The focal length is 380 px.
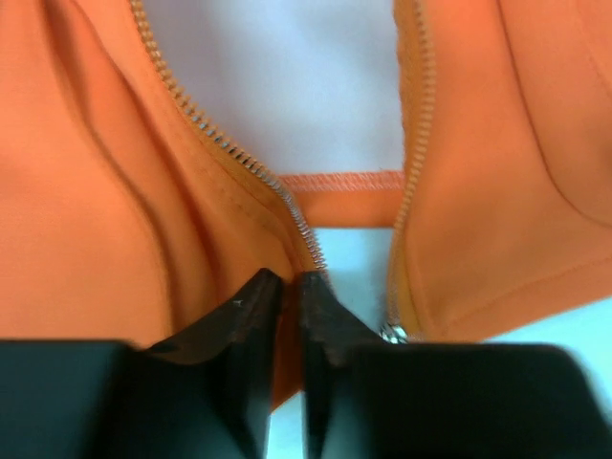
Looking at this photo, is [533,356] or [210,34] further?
[210,34]

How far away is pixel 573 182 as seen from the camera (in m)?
0.128

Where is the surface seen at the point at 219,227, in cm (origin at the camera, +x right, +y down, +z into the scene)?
(-2.9, -0.3, 13.2)

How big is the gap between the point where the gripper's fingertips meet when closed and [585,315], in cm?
12.2

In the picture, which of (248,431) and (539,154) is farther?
(539,154)

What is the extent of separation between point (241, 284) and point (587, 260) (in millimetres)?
132

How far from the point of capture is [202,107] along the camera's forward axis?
4.98 inches

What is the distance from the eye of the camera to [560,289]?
5.66 inches

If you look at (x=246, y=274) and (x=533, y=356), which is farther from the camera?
(x=246, y=274)

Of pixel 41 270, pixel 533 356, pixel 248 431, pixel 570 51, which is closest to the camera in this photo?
pixel 533 356

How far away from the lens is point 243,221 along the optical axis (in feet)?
0.426

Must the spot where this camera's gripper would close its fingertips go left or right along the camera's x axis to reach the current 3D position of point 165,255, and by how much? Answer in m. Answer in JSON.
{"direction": "left", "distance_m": 0.044}

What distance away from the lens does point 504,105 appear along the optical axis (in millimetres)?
125

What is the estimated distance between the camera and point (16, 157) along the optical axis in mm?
125

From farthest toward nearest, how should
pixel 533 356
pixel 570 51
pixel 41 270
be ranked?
1. pixel 41 270
2. pixel 570 51
3. pixel 533 356

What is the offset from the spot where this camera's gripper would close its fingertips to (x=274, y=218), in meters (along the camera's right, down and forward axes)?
(-0.004, -0.023, -0.018)

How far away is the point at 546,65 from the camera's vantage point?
11.5 cm

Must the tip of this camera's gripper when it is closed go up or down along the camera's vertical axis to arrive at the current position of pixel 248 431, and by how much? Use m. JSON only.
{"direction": "down", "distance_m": 0.023}

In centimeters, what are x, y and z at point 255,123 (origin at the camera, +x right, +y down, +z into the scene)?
(-1.6, -3.8, 12.8)

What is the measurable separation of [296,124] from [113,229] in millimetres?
75

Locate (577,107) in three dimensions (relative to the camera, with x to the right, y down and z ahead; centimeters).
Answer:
(8.7, -4.0, 11.7)

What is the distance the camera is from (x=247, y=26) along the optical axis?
0.124 metres

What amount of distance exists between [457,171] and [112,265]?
5.04 inches

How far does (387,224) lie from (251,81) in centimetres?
7.0

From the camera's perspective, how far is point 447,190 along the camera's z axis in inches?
5.15

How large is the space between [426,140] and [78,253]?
0.130 meters

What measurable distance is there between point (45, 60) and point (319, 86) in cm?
8.8
